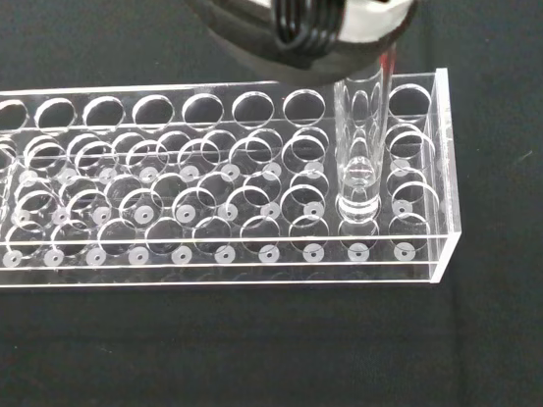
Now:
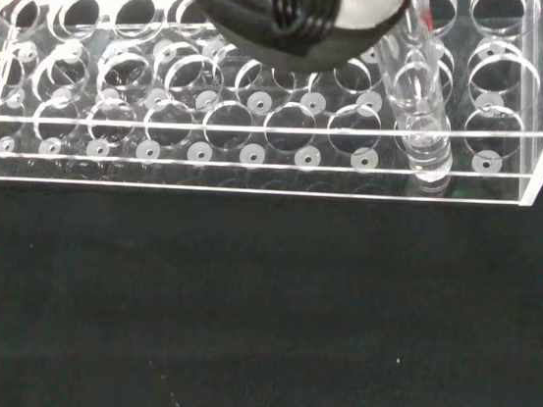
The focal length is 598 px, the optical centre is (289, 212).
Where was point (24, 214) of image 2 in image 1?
[10, 312]
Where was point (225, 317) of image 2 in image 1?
[179, 404]
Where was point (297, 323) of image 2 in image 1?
out of view
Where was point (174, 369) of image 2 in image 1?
out of view
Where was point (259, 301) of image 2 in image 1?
[208, 391]
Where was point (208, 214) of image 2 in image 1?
[168, 316]
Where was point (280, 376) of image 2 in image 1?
out of view
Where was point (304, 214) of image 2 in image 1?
[247, 318]
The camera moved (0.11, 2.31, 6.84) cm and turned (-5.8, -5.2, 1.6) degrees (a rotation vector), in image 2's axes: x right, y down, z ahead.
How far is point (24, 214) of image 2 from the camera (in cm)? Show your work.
In image 1: (10, 312)
Lens distortion: small
Corrected for the turn = (10, 312) rotated by (5.8, 5.2, -1.6) degrees = (78, 255)
Disparity in x = 78 - 24 = 54 px
Pixels from centre = 78 - 289 = -211 px
Depth = (focal length × move right - pixels from centre × move ahead) / disparity = (598 × 0.11 - (-211) × 6.84) / 54 = (65.78 - (-1443.24)) / 54 = 1509.02 / 54 = 27.9 cm
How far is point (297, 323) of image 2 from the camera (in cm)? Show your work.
In image 1: out of view, so can't triangulate
Estimated depth ≈ 23.7 cm
